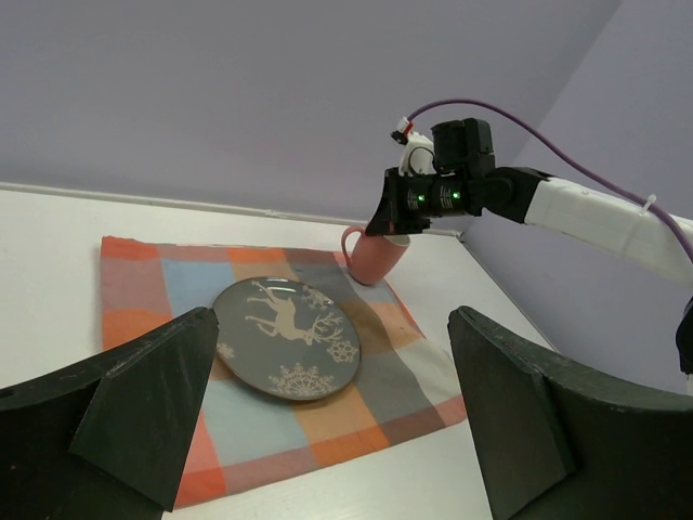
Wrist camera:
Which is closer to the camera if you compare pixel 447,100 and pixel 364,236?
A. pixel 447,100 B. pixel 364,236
B. pixel 364,236
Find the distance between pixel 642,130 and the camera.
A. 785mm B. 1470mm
A. 785mm
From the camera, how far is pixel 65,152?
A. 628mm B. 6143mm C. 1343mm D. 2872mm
A. 628mm
